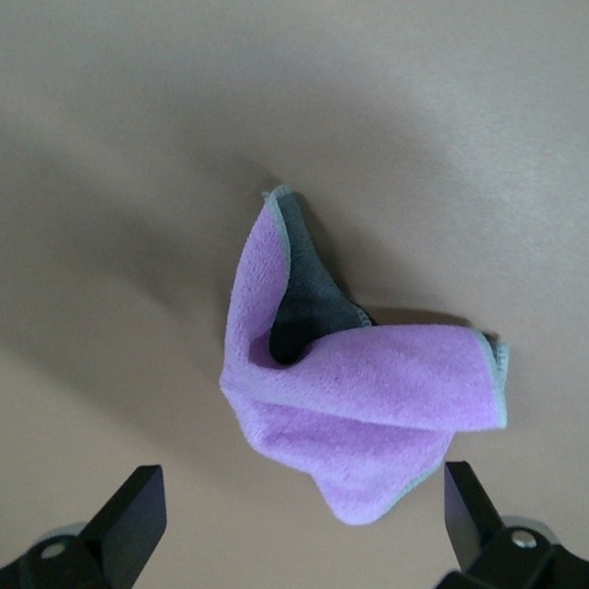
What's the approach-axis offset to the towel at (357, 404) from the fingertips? 0.054 m
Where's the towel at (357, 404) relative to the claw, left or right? right
